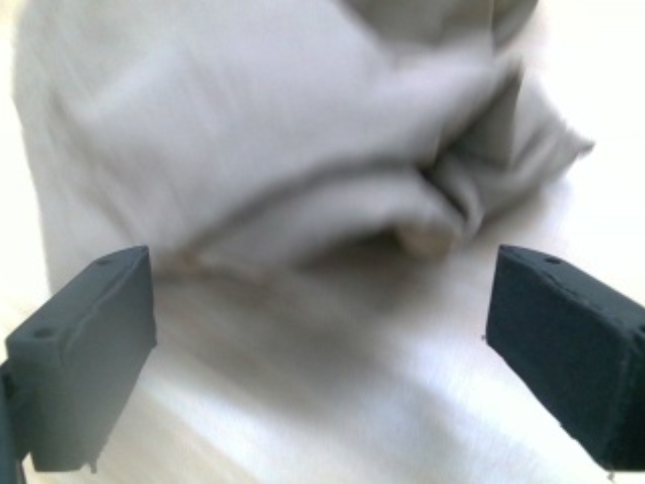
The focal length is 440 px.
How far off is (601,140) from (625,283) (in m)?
0.069

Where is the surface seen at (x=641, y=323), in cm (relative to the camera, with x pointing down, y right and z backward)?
(1.2, 4.7, -7.0)

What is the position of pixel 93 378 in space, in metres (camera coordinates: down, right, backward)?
(0.023, -0.038, -0.069)

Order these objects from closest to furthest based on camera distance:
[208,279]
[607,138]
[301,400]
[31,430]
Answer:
[31,430], [301,400], [208,279], [607,138]

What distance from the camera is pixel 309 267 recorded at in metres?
0.163

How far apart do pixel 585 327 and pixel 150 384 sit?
12.3cm

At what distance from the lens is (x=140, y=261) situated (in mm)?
88

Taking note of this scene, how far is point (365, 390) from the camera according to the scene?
0.458 ft

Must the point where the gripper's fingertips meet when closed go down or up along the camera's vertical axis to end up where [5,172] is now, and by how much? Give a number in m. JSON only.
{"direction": "up", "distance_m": 0.041}

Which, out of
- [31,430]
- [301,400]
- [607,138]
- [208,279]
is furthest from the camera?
[607,138]

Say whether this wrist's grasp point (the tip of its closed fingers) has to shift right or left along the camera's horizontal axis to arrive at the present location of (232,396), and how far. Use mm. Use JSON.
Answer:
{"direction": "left", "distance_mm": 27}

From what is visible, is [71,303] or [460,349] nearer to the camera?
[71,303]

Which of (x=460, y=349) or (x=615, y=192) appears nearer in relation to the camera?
(x=460, y=349)

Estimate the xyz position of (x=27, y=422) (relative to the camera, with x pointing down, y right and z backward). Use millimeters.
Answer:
(27, -44, -60)

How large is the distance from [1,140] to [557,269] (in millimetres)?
242

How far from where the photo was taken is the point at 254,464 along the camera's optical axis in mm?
127

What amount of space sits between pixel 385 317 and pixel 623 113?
0.145 metres

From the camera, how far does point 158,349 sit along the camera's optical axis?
0.479 ft

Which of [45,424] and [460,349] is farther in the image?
[460,349]

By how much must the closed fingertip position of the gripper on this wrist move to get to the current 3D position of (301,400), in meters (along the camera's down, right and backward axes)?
(0.041, -0.005, -0.025)

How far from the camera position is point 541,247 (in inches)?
6.57

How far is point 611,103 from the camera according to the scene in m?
0.206

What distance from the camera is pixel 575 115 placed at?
0.665ft

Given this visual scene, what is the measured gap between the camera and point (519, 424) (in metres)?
0.134

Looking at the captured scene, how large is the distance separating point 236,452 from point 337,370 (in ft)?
0.131

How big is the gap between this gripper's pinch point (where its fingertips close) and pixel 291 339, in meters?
0.044

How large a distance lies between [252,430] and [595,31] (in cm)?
25.1
